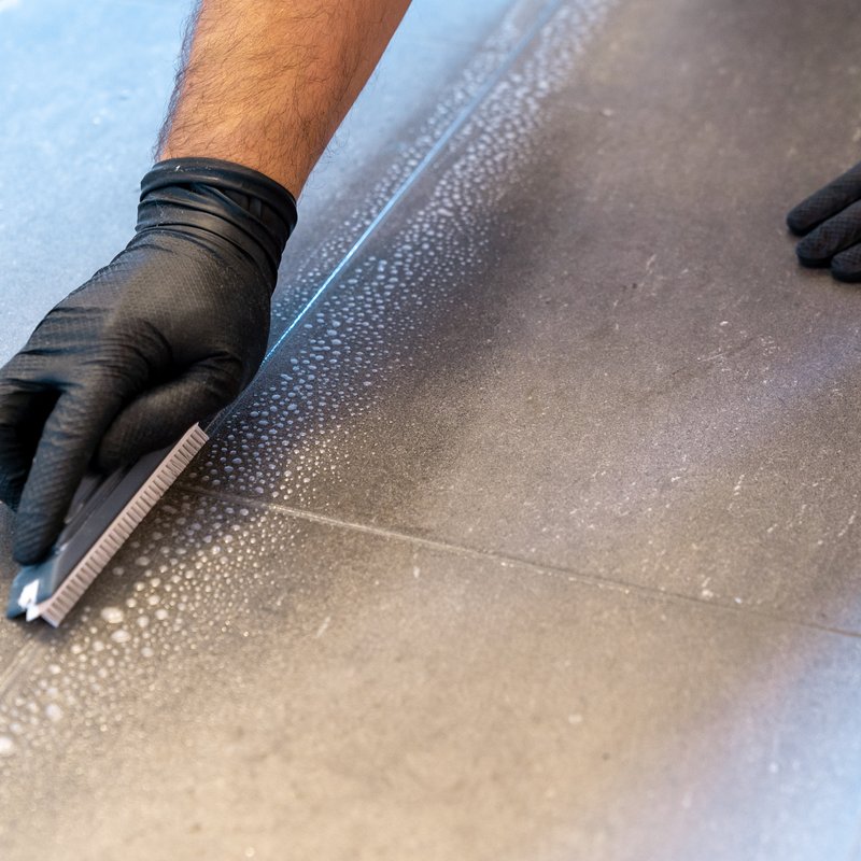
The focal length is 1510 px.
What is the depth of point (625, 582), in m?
0.711
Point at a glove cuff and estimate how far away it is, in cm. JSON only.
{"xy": [221, 206], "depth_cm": 77.2}
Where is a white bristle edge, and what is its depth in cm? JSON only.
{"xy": [123, 527], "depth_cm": 72.3}
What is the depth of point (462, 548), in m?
0.728
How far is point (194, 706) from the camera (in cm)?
67.5
